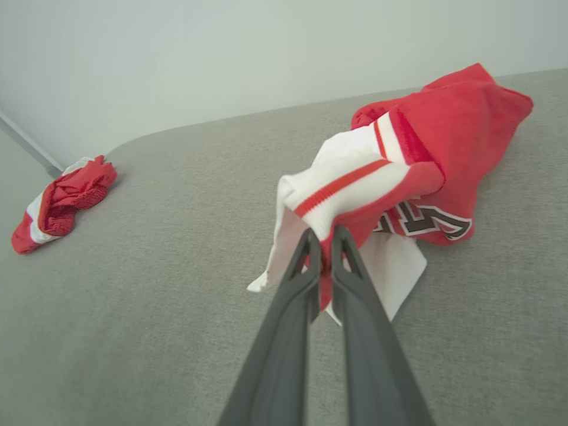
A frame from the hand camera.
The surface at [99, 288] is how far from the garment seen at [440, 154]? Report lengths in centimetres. I'd say 34.2 centimetres.
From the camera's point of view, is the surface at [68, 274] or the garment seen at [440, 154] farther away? Farther: the surface at [68, 274]
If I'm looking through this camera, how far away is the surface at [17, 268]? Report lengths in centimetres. Its depth is about 43.2 centimetres.
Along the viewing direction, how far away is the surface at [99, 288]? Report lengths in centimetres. About 32.0 centimetres.
